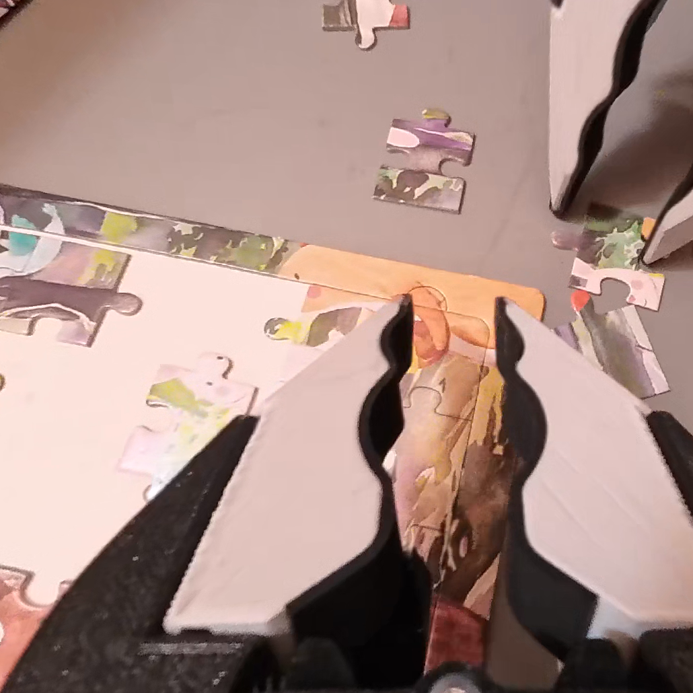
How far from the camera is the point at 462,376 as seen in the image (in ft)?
0.561

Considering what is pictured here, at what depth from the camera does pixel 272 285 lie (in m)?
0.193

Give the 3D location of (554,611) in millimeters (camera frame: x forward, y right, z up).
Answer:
(67, 28, -35)

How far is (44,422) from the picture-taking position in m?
0.192

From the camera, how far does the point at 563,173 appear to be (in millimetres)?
161

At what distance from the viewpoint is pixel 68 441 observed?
7.42 inches

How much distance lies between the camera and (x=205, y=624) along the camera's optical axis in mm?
67

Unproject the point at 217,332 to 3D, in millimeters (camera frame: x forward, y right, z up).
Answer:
(191, -39, 5)

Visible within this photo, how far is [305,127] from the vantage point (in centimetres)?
21.1

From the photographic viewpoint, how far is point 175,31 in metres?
0.234

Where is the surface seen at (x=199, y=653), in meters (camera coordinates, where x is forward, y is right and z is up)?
(0.064, -0.015, -0.034)

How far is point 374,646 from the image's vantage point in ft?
0.498
